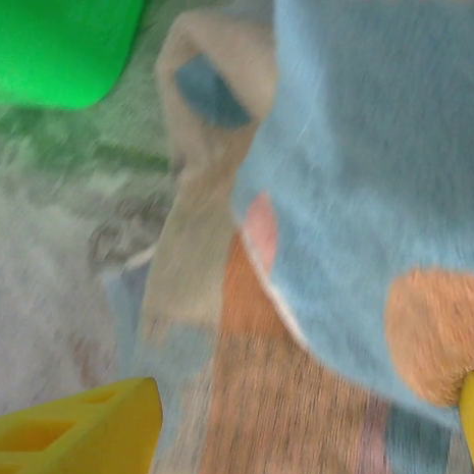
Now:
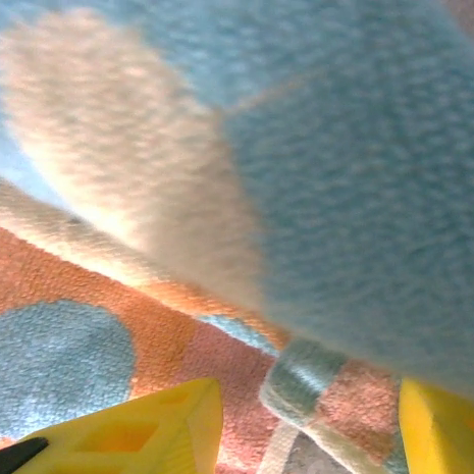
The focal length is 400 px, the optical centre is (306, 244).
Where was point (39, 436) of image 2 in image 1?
on the gripper
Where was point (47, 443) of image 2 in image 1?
on the gripper
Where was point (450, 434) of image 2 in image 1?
on the gripper
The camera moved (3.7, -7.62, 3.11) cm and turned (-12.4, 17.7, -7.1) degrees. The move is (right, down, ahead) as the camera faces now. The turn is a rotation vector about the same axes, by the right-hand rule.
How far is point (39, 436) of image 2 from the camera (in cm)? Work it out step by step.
Same point in image 1: it moves with the camera, so can't triangulate
Depth ≈ 6.5 cm
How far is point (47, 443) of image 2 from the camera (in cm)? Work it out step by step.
Same point in image 1: it moves with the camera, so can't triangulate
Depth ≈ 6.3 cm
